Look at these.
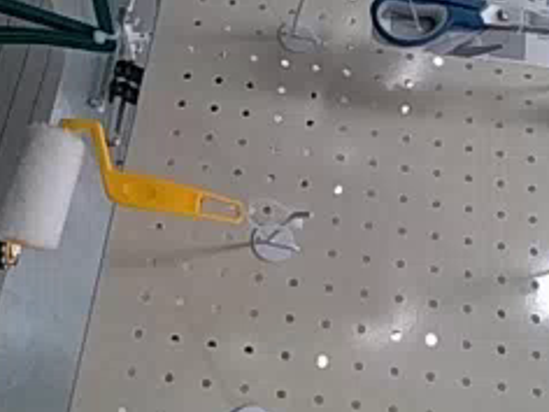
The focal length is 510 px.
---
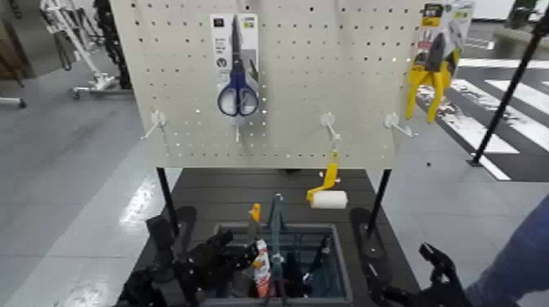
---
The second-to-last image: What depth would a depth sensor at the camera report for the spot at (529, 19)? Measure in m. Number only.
0.420
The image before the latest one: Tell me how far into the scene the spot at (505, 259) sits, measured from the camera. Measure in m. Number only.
0.445
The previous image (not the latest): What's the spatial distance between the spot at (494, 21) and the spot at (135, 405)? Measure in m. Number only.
0.405
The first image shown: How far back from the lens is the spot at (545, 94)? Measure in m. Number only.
0.504
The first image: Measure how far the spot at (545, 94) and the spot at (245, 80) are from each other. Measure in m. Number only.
0.284
